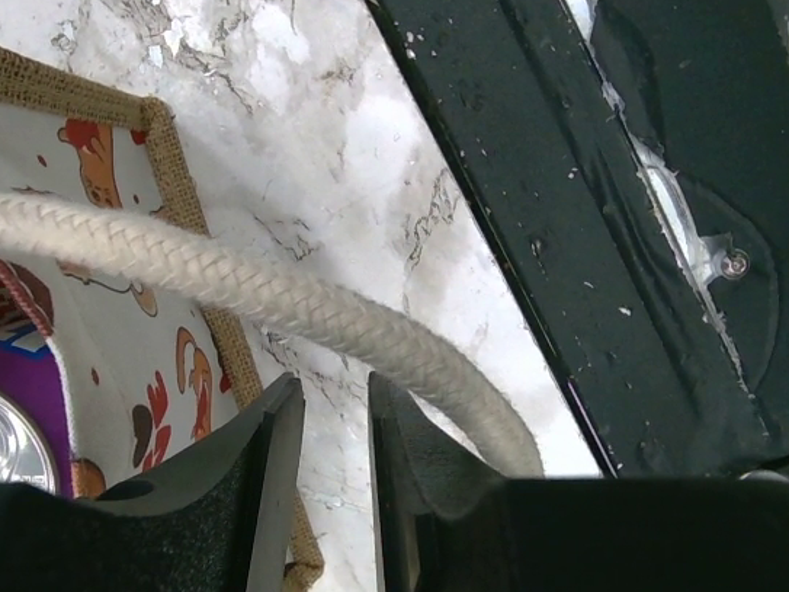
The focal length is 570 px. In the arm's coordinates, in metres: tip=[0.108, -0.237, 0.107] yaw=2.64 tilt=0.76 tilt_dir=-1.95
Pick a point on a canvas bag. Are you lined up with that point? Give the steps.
Canvas bag: at (159, 371)
Going straight down, the gripper lands at: (369, 330)
Offset right in the picture ≈ -0.056 m
Offset up in the picture ≈ -0.001 m
Picture right, in the arm's axes = (cos(yaw), sin(yaw)) = (cos(2.64), sin(2.64)) = (-0.877, 0.481)
Picture up, in the arm's axes = (-sin(yaw), cos(yaw)) = (-0.481, -0.877)
Move = offset right · picture right + offset up · picture up = -0.056 · (-0.877, 0.481) + (-0.001) · (-0.481, -0.877) = (0.050, -0.026) m
Target = tip + move = (0.108, -0.237) + (0.050, -0.026) = (0.158, -0.263) m
Distance to move = √(0.050² + (-0.026)²) = 0.056 m
Lined up (within 0.02 m)? 0.056 ≥ 0.02, so no
